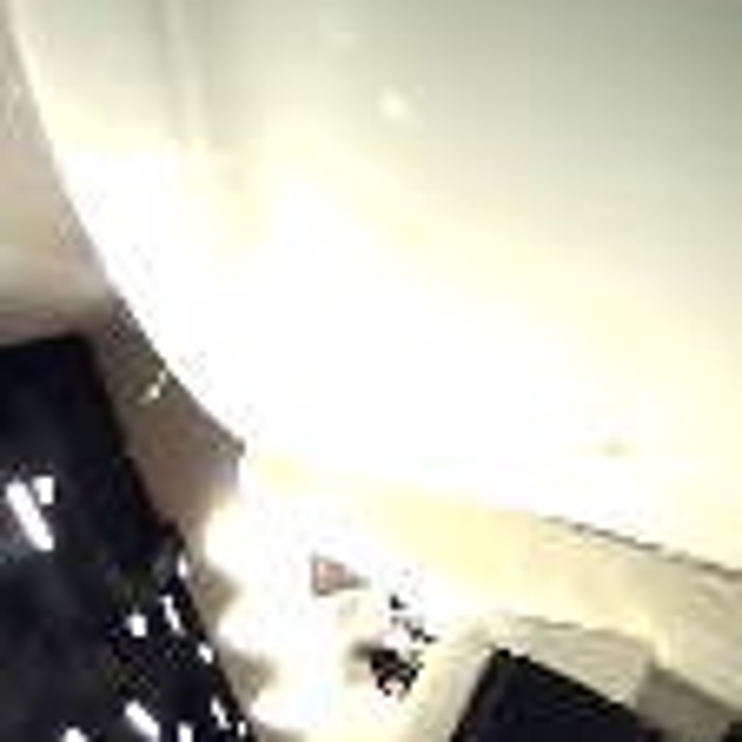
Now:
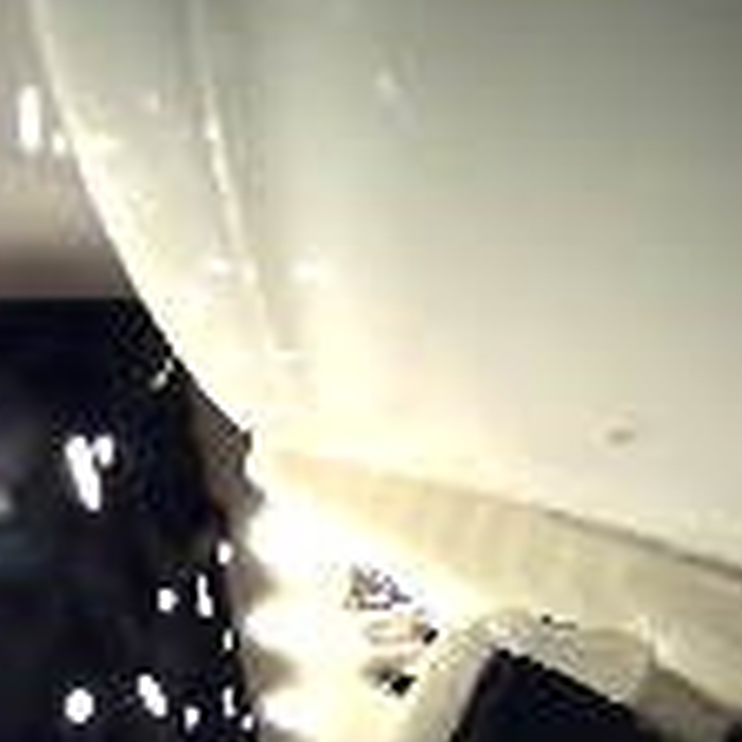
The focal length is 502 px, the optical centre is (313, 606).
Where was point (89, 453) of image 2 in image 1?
[39, 493]
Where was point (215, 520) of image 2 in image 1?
[168, 538]
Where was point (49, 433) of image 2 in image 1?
[0, 477]
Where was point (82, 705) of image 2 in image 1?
[80, 740]
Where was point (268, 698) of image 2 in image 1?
[260, 701]
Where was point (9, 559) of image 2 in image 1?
out of view
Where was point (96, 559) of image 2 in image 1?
[65, 596]
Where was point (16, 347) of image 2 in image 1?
out of view
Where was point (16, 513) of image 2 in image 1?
out of view
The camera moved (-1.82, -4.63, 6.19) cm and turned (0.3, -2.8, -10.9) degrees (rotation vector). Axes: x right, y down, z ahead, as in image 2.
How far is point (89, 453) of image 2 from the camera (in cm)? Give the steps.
Match in image 1: (39, 493)
Lens distortion: too large to triangulate
Estimated depth ≈ 385.9 cm
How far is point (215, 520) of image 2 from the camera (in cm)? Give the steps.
Match in image 1: (168, 538)
Lens distortion: small
Corrected for the turn = (168, 538) rotated by (-0.3, 2.8, 10.9) degrees = (209, 518)
Shift in x = 209 − 215 = -6 px, too small to triangulate
Estimated depth ≈ 575.0 cm
